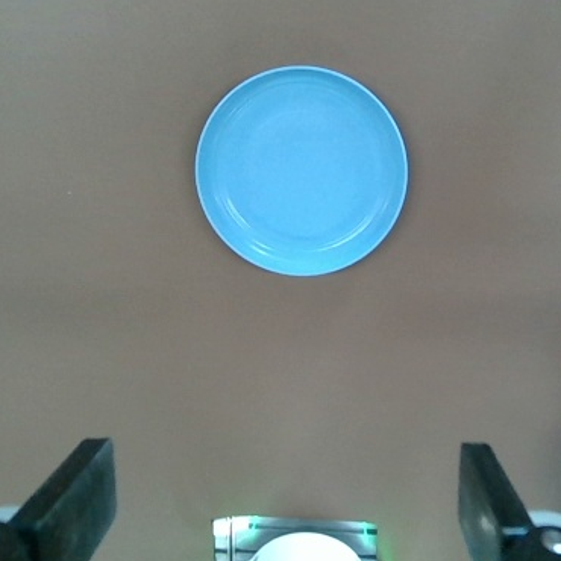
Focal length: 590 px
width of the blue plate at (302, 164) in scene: 8 in
